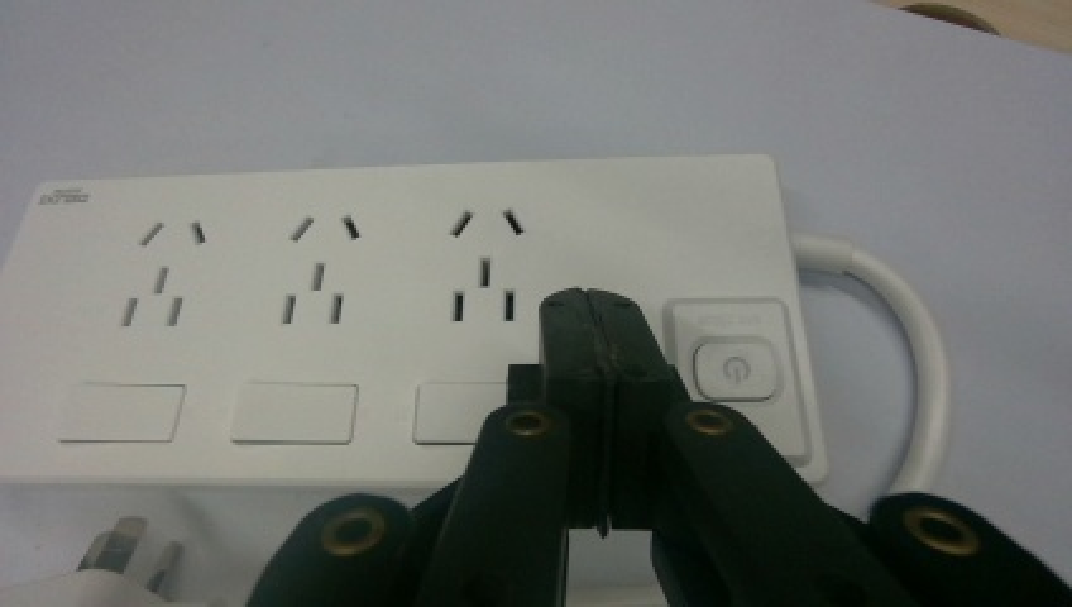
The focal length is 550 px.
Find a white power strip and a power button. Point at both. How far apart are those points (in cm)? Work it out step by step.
White power strip: pixel (269, 324), depth ≈ 13.9 cm
Power button: pixel (734, 362), depth ≈ 12.5 cm
Gap across the image ≈ 11.3 cm
Depth gap = 13.9 - 12.5 = 1.4 cm
Straight-line distance = √(gap across the image² + depth gap²) = √(11.3² + 1.4²) = 11.4 cm
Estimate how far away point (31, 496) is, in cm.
15.3
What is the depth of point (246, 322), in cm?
14.0
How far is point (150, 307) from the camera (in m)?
0.14
